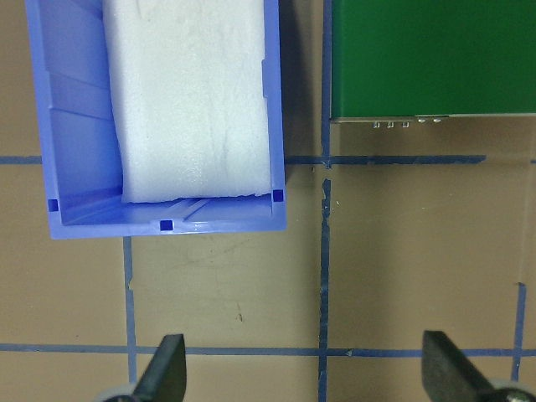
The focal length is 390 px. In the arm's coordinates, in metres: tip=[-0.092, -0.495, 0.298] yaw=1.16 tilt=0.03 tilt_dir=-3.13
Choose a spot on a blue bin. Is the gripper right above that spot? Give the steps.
Blue bin: at (82, 172)
Where the gripper would land: (286, 229)
Gap right in the image ≈ -0.189 m
Gap up in the image ≈ 0.074 m
Image right, in the arm's axes = (cos(yaw), sin(yaw)) = (cos(1.16), sin(1.16)) = (0.399, 0.917)
Image up, in the arm's axes = (-sin(yaw), cos(yaw)) = (-0.917, 0.399)
Move = gap right × image right + gap up × image up = -0.189 × (0.399, 0.917) + 0.074 × (-0.917, 0.399) = (-0.143, -0.144) m
Target = tip + move = (-0.092, -0.495) + (-0.143, -0.144) = (-0.235, -0.639) m
Distance to move = √((-0.143)² + (-0.144)²) = 0.203 m
Lined up (within 0.02 m)? 0.203 ≥ 0.02, so no
